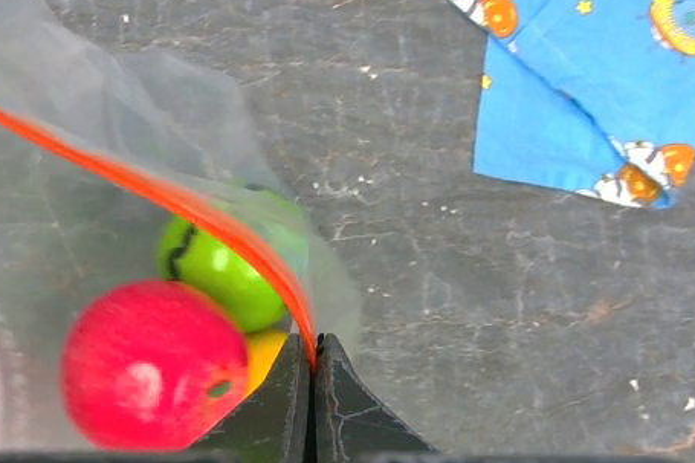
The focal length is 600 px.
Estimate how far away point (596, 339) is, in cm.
41.8
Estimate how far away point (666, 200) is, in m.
0.435
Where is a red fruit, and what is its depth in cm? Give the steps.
Pixel: (153, 355)
Opposite edges: (63, 365), (246, 365)
Span in the image = 246 − 63 = 183 px
Actual span ≈ 8.4 cm
Depth = focal length × actual span ÷ span in the image = 600 × 8.4 ÷ 183 = 27.5 cm
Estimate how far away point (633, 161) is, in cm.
42.9
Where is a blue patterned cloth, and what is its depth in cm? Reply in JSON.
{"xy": [601, 3], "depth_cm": 44.1}
